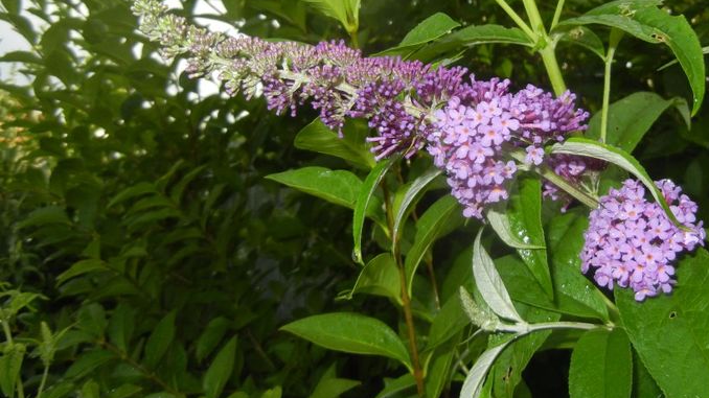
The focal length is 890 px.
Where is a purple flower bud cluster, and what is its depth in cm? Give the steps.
Pixel: (382, 98)
Edge pixels: (134, 10), (582, 164)
Span in pixels = sqrt((582 - 134)^2 + (164 - 10)^2) = 474 px
Physical span: about 15.1 cm
Depth = focal length * physical span / span in pixels = 890 * 15.1 / 474 = 28.4 cm
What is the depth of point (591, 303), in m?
0.306
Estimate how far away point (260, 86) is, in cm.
29.5
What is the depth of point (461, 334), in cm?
36.9
